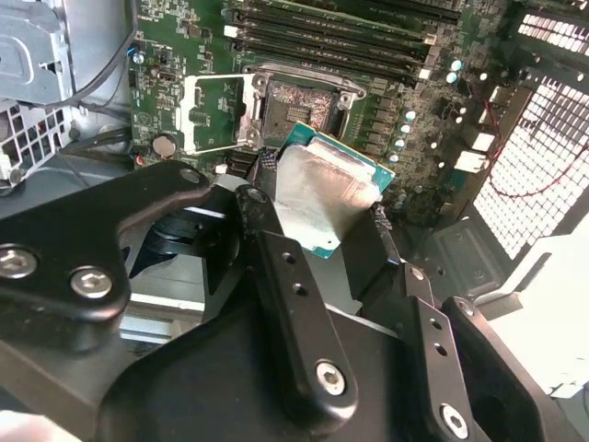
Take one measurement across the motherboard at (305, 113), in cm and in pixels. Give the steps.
True size ≈ 29.6 cm
Endpoints: (132, 113), (484, 113)
Apparent size = 484 − 132 = 352 px
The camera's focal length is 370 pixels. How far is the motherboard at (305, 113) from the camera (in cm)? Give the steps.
Depth = focal length × true size / apparent size = 370 × 29.6 / 352 = 31.1 cm
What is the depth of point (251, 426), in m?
0.06
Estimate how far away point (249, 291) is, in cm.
8.6
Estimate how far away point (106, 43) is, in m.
0.29
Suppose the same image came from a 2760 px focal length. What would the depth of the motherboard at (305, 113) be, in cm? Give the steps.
Depth = focal length × true size / apparent size = 2760 × 29.6 / 352 = 232.1 cm
